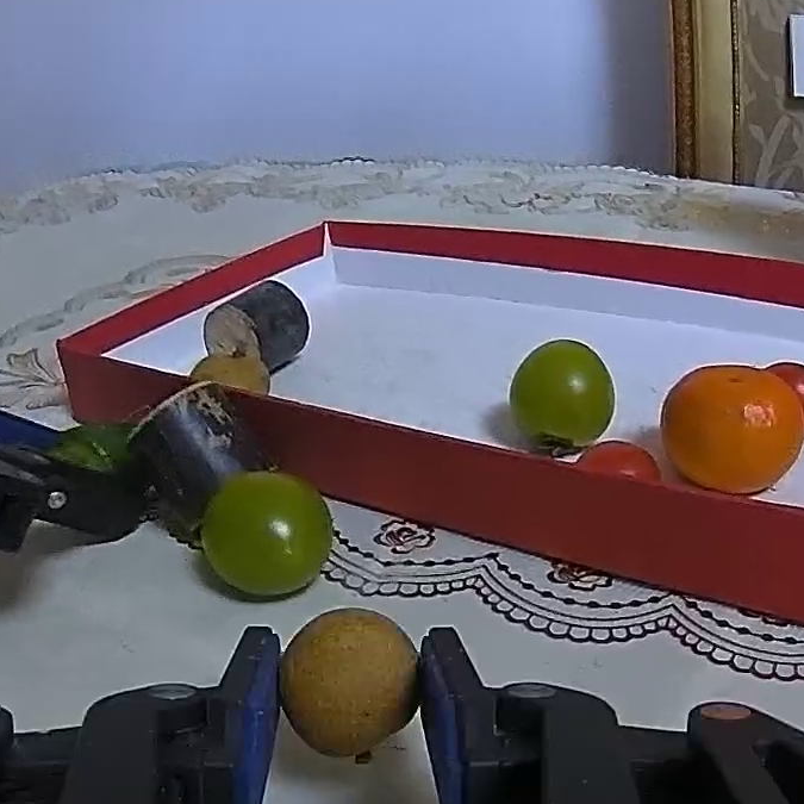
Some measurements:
Express, in the camera's frame, the shift needed to bring the green fruit at (269,527) to the location of the small brown fruit at (348,672): left/right, up/down, forward/back.
Answer: right by 20 mm, down by 12 mm, back by 98 mm
Looking at the gripper camera image, is the green fruit at (269,527) wider than 47 mm? Yes or no?
Answer: no
